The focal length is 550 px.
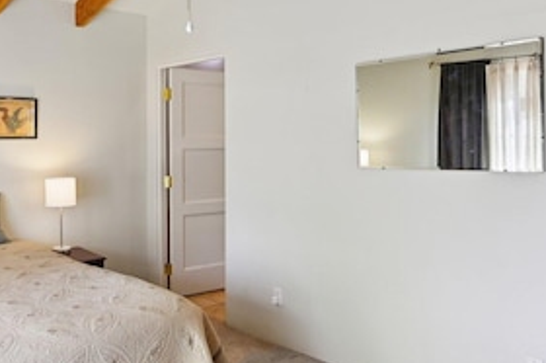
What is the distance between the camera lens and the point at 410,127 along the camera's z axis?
3157 mm

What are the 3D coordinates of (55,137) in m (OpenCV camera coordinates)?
(-1.80, -0.36, 4.30)

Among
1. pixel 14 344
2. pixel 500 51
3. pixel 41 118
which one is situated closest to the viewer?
pixel 14 344

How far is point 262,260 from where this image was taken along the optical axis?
397 centimetres

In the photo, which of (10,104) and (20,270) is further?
(10,104)

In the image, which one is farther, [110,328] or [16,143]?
[16,143]

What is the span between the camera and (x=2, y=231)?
3.86 m

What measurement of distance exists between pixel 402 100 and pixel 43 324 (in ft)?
7.15

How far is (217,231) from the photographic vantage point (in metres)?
5.30

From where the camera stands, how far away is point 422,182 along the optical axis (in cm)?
316

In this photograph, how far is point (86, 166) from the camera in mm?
4524

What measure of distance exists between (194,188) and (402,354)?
2.42 metres

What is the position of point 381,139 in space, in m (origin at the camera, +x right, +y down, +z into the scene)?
(0.58, -0.24, 3.27)

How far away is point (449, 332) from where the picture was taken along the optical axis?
312 cm

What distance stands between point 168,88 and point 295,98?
156 centimetres

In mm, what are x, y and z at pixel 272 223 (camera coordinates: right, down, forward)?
(-36, 281, 3885)

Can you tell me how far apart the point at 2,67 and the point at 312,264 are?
272 centimetres

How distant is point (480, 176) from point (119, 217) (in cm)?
300

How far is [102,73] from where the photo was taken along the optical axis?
459 cm

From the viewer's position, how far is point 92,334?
6.94 ft

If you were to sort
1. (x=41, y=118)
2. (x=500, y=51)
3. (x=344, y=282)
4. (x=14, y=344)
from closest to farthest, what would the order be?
(x=14, y=344)
(x=500, y=51)
(x=344, y=282)
(x=41, y=118)

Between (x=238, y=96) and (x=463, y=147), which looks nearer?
(x=463, y=147)

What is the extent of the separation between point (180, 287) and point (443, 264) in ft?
8.47
